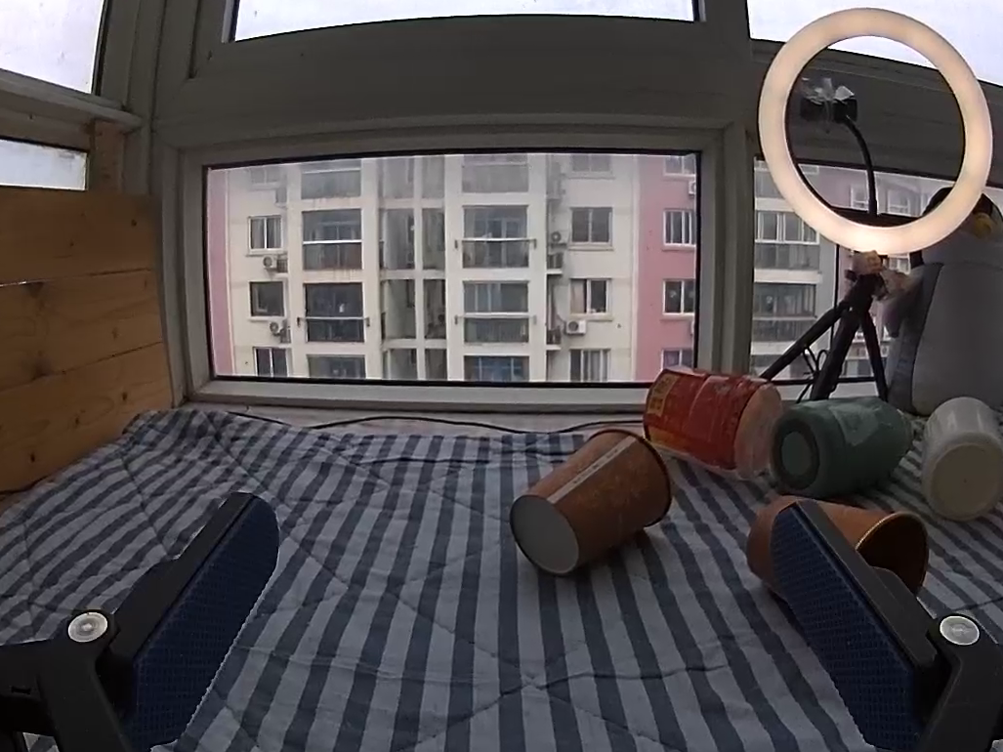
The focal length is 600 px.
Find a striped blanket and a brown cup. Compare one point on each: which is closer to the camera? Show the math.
Striped blanket: at (628, 740), depth ≈ 19.6 cm
Brown cup: at (606, 489), depth ≈ 34.0 cm
Compare the depths: 19.6 < 34.0
Closer: striped blanket
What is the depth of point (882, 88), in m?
0.602
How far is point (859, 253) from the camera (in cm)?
58.1
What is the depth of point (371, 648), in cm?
25.7
